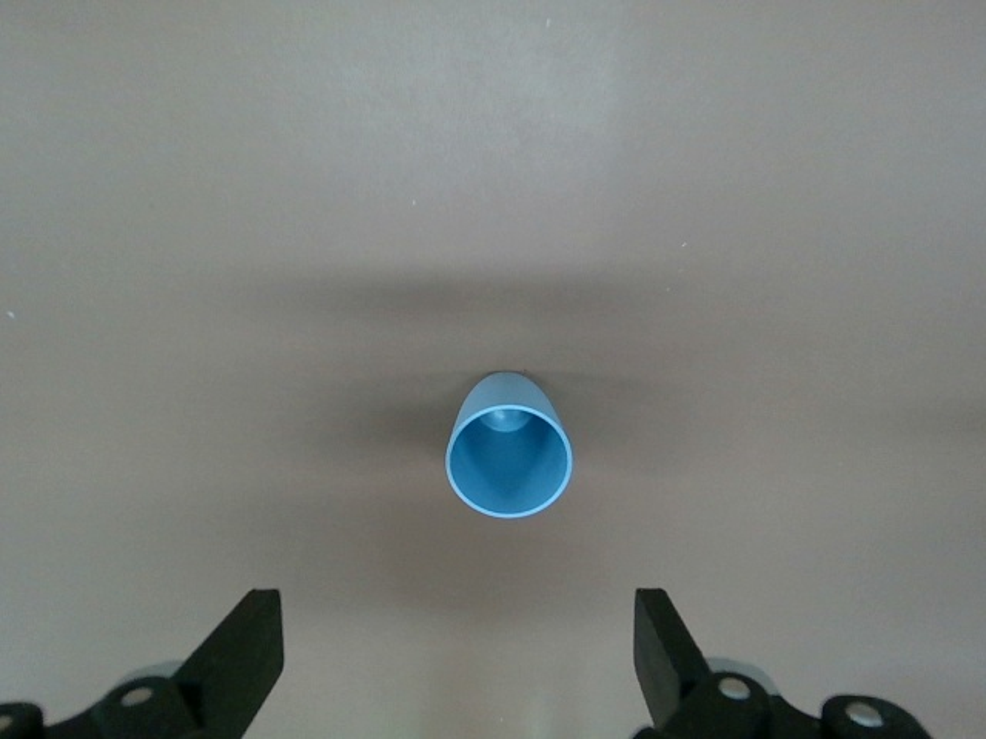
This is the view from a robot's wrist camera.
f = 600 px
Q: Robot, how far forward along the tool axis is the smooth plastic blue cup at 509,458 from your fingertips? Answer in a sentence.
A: The remaining forward travel before the fingers are even with the smooth plastic blue cup at 509,458 is 11.6in.
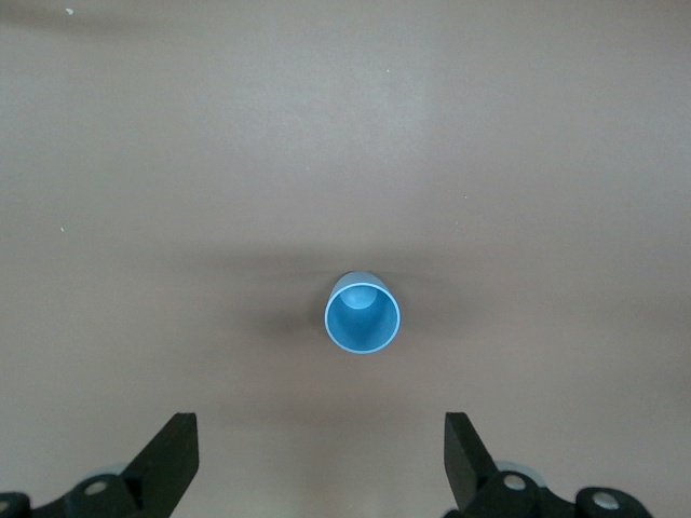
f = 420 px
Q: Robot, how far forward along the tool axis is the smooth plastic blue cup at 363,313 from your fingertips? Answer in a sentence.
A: The remaining forward travel before the fingers are even with the smooth plastic blue cup at 363,313 is 14.6in.
